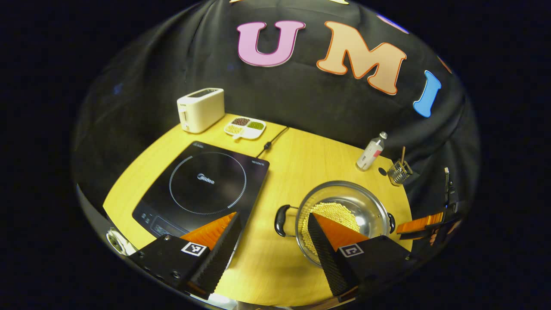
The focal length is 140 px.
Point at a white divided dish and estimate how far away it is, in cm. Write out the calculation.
Position in the image: (244, 128)
Edges: (224, 128), (265, 128)
Apparent span = 265 - 224 = 41 px
Physical span ≈ 17.6 cm
Distance = focal length · physical span / apparent span = 140 · 17.6 / 41 = 60.1 cm
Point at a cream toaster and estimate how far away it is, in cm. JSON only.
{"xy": [200, 110], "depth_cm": 44.9}
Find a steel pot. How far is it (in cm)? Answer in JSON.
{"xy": [365, 206], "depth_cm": 29.8}
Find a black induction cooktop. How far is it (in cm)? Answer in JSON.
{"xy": [202, 189], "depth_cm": 27.7}
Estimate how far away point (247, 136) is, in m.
0.517
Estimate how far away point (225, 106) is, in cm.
64.6
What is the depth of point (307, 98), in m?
0.509
